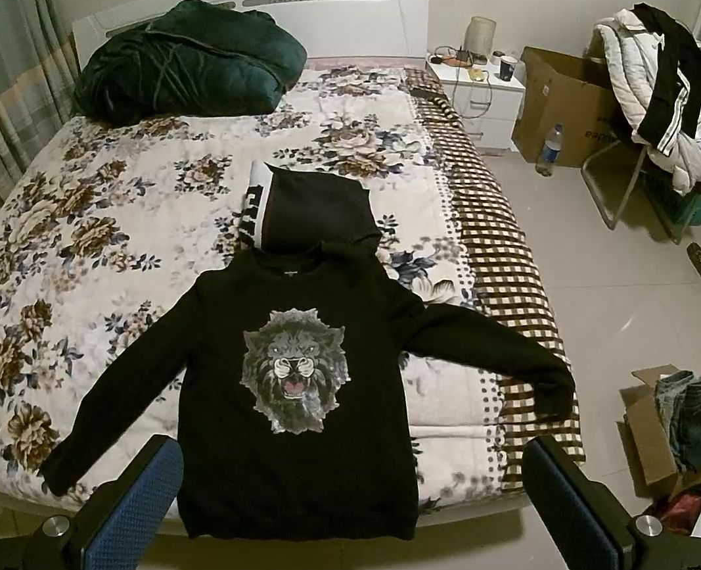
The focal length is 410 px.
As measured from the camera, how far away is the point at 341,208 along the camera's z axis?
2.929 feet

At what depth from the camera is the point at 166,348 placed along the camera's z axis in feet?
2.397

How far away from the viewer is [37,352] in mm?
724

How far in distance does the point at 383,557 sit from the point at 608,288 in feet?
4.471

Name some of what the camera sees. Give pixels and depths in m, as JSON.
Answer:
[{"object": "cardboard box", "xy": [558, 98], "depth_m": 1.629}]

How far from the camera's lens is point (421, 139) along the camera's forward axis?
1.214 metres

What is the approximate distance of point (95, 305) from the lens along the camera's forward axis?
80.6cm

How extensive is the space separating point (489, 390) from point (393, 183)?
603 millimetres

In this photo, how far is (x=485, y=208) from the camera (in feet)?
3.259

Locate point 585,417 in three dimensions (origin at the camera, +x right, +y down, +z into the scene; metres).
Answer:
(0.771, 0.418, 1.114)

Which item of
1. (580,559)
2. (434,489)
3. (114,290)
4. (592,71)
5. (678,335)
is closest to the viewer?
(580,559)

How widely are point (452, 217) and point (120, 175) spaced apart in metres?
1.004

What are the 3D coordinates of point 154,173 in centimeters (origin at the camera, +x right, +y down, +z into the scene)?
(-59.3, -34.9, 110.4)

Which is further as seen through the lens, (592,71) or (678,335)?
(592,71)

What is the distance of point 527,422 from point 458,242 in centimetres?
43.4

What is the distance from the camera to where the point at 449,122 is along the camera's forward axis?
1.300 meters

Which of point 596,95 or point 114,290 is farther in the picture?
point 596,95

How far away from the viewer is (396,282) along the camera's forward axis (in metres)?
0.828
